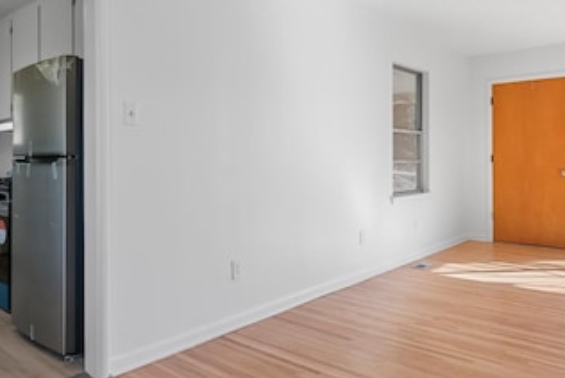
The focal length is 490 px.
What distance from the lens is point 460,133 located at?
6418 mm

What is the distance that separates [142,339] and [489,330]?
7.07ft

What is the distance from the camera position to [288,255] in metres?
3.69

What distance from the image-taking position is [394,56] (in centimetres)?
490

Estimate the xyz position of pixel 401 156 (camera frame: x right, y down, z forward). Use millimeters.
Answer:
(1300, -370, 5439)

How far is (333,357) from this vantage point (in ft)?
9.21

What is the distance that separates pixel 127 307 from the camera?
8.44ft

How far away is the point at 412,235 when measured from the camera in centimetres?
538

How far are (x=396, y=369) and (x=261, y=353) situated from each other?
74 cm

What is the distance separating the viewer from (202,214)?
2.99m

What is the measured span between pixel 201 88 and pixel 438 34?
3.48 m

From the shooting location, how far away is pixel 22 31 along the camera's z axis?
3.95m

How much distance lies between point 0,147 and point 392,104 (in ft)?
14.1

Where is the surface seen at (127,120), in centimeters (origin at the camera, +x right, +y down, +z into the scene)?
(-82, -36, 252)

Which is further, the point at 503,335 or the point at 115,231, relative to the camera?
the point at 503,335

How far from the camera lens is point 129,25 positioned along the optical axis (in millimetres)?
2503

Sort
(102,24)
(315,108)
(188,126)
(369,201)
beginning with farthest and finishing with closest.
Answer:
(369,201) → (315,108) → (188,126) → (102,24)

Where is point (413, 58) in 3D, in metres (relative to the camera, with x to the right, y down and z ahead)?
(1.40, -1.42, 5.25)

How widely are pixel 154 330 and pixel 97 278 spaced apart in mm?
473

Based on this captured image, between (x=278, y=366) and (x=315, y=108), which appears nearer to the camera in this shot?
(x=278, y=366)

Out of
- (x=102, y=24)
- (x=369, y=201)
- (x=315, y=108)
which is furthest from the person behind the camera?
(x=369, y=201)

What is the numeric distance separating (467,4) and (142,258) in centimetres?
354

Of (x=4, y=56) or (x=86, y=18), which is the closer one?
(x=86, y=18)
